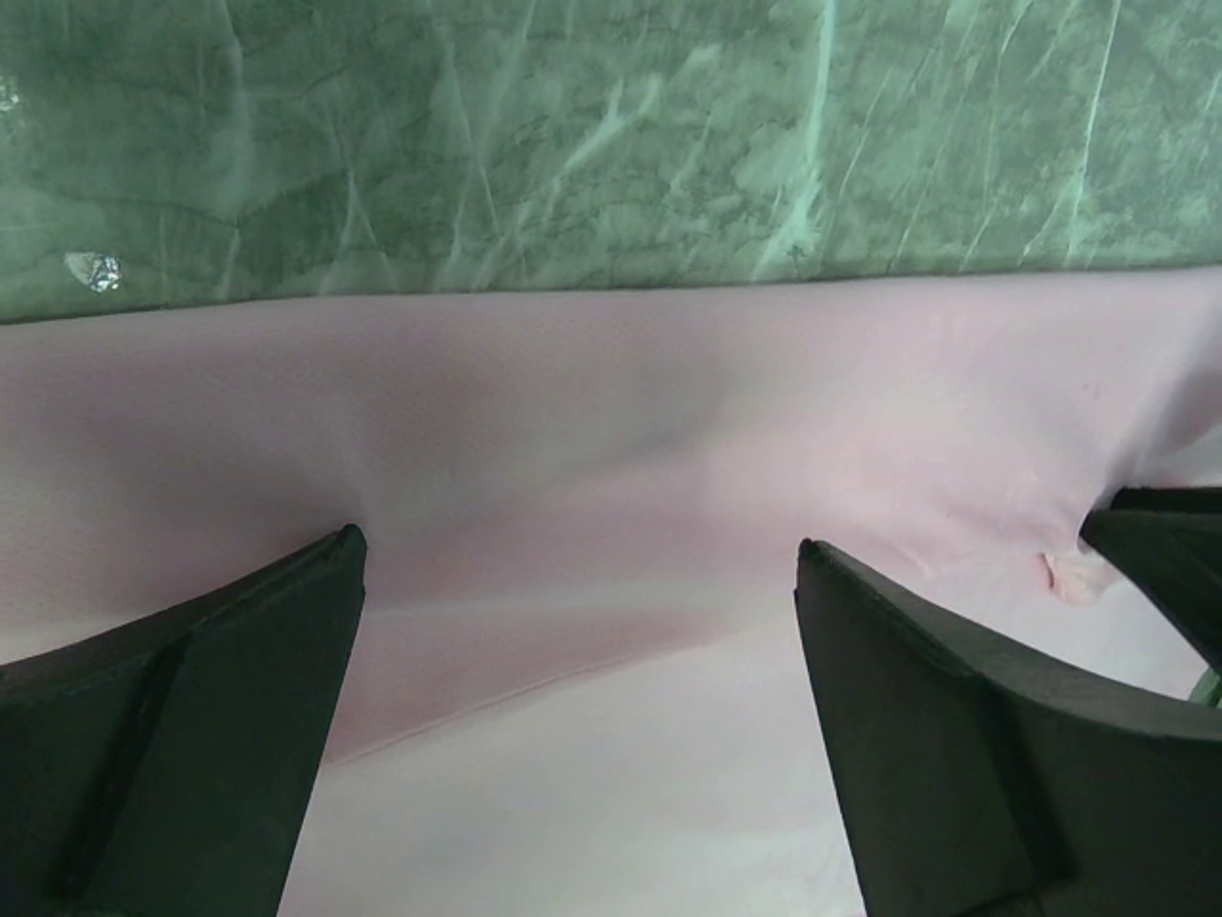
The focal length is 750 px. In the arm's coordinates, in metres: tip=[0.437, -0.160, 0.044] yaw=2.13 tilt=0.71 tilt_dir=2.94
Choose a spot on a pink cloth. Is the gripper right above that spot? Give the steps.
Pink cloth: at (587, 478)
Spot straight below the gripper: (522, 500)
Error right in the image: about 0.017 m
Error up in the image: about 0.002 m
Image right, in the arm's axes = (cos(yaw), sin(yaw)) = (cos(2.13), sin(2.13)) = (-0.531, 0.848)
Image up, in the arm's axes = (-sin(yaw), cos(yaw)) = (-0.848, -0.531)
Move = error right * image right + error up * image up = 0.017 * (-0.531, 0.848) + 0.002 * (-0.848, -0.531) = (-0.011, 0.013) m
New position = tip + move = (0.437, -0.160) + (-0.011, 0.013) = (0.426, -0.147) m
Distance to move = sqrt((-0.011)^2 + 0.013^2) = 0.017 m
Lined up (within 0.02 m)? 0.017 < 0.02, so yes
